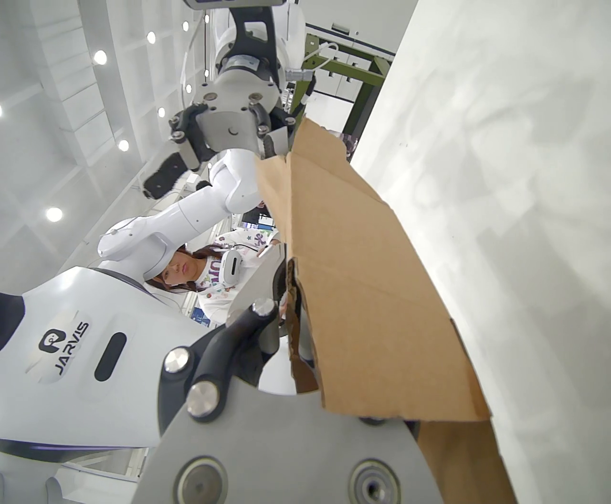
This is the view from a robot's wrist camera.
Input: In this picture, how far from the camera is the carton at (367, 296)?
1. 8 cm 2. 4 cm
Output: 1
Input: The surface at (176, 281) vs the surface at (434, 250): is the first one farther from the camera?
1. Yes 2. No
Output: 1
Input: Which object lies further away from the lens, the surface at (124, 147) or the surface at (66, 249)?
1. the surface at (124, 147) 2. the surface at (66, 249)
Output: 1
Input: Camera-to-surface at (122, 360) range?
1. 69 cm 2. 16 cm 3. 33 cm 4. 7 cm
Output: 3
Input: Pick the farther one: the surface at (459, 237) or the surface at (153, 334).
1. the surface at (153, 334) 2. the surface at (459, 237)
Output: 1
